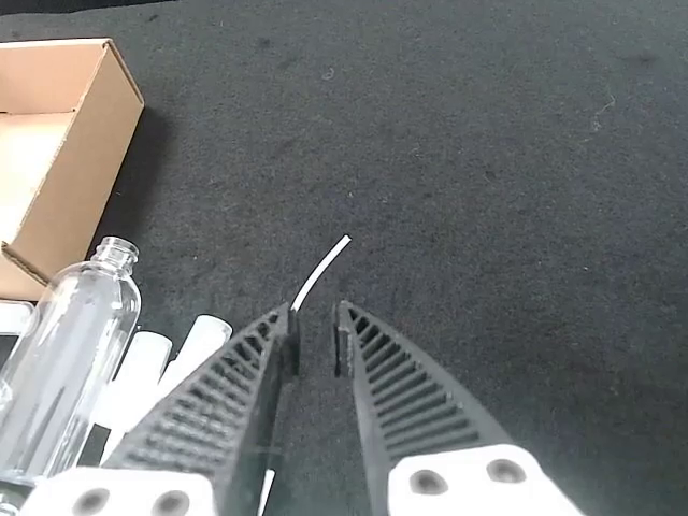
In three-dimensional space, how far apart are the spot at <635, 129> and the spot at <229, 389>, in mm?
around 254 millimeters

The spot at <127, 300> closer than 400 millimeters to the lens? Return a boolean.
true

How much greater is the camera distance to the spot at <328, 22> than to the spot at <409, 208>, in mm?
around 84 millimeters

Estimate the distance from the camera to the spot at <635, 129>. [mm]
around 257 millimeters

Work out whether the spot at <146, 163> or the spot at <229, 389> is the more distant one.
the spot at <146, 163>

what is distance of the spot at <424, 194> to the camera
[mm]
around 250 millimeters

